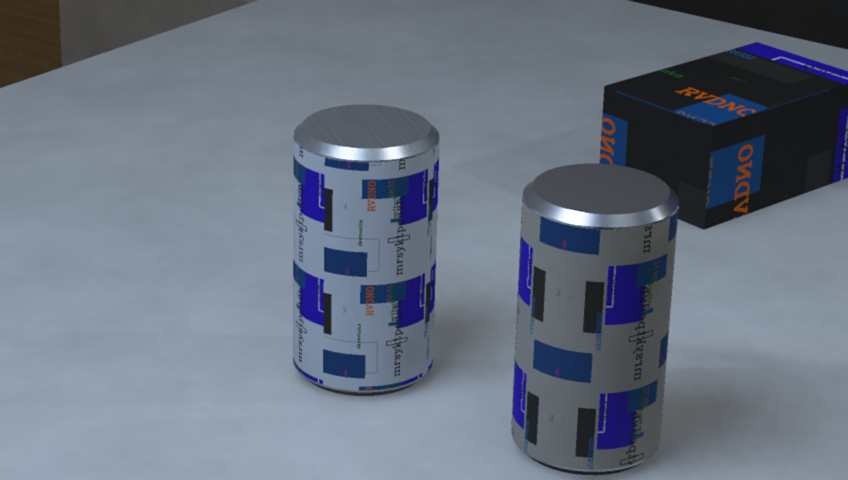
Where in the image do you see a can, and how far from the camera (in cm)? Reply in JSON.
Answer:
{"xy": [593, 317], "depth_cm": 89.2}

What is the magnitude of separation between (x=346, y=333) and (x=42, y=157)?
353mm

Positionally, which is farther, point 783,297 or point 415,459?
point 783,297

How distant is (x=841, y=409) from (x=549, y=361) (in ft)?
0.537

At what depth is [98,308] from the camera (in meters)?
1.068

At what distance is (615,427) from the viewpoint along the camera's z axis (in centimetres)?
91.4

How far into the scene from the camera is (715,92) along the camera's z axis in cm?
120.5

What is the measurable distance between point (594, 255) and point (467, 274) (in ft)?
0.794

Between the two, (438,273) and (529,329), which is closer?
(529,329)

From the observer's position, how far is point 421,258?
0.971 m

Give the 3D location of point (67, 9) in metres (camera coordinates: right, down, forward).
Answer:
(-0.378, -0.245, 2.274)

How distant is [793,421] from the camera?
3.204ft

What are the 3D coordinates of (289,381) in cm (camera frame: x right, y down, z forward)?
(-6.3, 6.6, 100.0)

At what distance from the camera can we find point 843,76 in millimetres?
1237

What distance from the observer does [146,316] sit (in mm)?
1061

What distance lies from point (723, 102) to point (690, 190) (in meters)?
0.053

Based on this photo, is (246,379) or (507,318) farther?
(507,318)

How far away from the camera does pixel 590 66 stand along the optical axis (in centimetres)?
143.7
